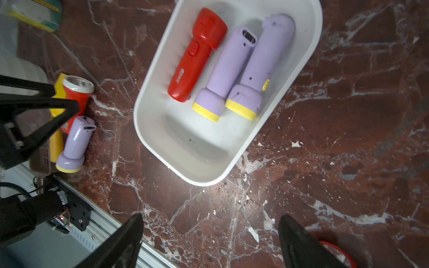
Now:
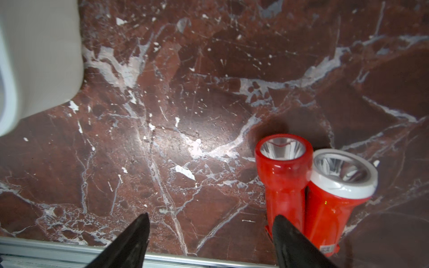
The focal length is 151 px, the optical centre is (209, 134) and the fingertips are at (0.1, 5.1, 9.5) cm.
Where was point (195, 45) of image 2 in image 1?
[296, 172]
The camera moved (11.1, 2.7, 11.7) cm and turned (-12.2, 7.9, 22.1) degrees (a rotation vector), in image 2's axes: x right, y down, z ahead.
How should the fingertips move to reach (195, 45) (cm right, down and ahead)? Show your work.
Same point in image 1: (296, 172)
Lens distortion: small
Without the rotation = (296, 172) rotated by (12.2, -7.9, -22.1) degrees = (271, 110)
Shift in x = 271 - 195 = 76 px
Pixels from centre = 271 - 209 = 62 px
Depth = (focal length * move right - pixels from centre * move ahead) / shift = (151 * 11.1 - 62 * 11.7) / 76 = (1676.1 - 725.4) / 76 = 950.7 / 76 = 12.5 cm
Right of the camera ~ -1.1 cm
Down from the camera ~ -6.8 cm
Offset = (right, down, depth) - fingertips = (-1.1, -6.8, 12.5) - (0.1, 5.1, 9.5) = (-1.2, -11.9, 3.0) cm
If I closed now, would that point be between the fingertips? no
